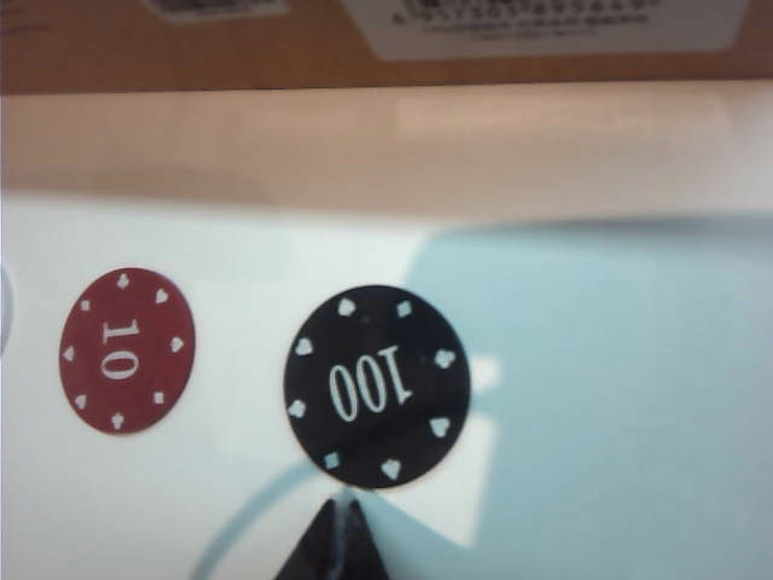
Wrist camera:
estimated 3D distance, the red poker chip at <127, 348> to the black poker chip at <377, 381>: 2.5 inches
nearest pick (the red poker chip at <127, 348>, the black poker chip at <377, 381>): the black poker chip
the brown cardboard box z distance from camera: 5.0 inches
